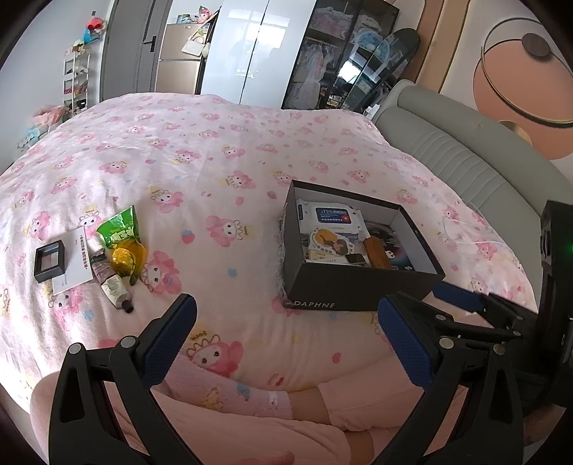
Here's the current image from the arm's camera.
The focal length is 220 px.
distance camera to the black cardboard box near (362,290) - 338mm
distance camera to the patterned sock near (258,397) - 221mm
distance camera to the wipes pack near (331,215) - 453mm
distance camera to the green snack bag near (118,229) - 307mm
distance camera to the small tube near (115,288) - 243mm
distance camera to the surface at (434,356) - 54mm
